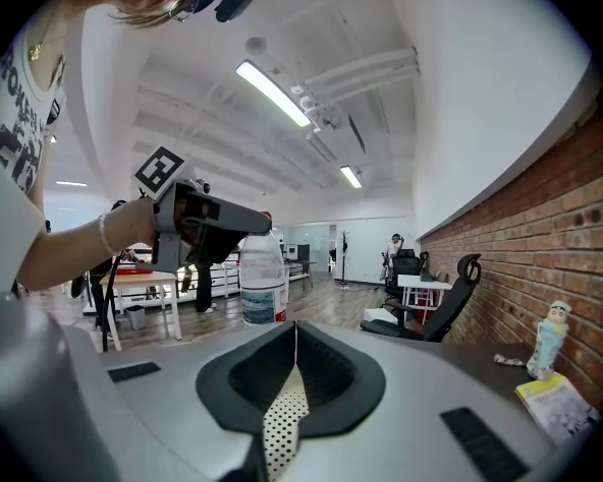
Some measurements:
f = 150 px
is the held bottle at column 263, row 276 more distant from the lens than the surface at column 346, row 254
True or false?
false
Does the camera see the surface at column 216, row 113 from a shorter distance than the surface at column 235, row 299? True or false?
true
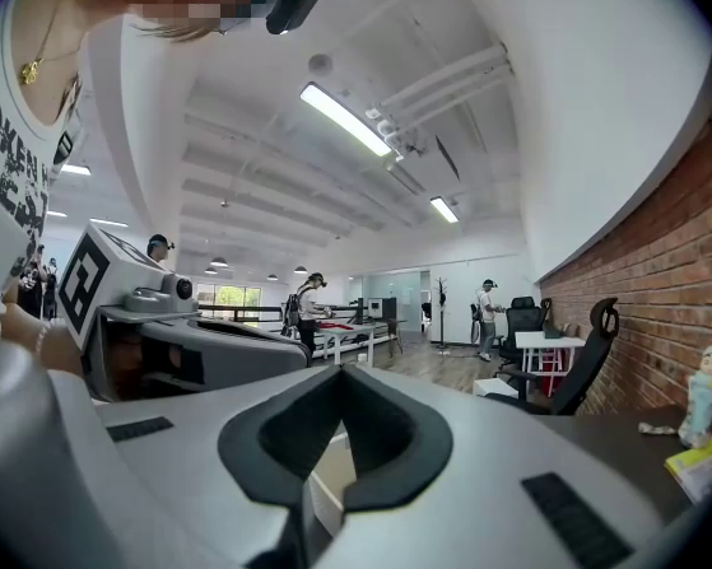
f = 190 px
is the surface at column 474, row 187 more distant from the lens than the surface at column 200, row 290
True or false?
false
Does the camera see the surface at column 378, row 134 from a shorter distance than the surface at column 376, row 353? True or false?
true
